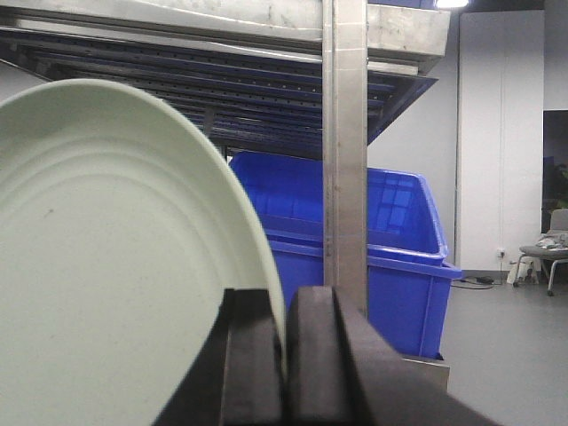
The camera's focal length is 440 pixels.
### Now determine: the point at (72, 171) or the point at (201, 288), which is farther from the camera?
The point at (72, 171)

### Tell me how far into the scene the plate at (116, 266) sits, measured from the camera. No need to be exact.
Around 169 millimetres

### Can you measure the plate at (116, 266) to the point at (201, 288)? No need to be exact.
Around 39 millimetres

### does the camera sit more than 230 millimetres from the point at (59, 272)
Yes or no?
No

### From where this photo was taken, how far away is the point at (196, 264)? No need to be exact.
Around 156 millimetres

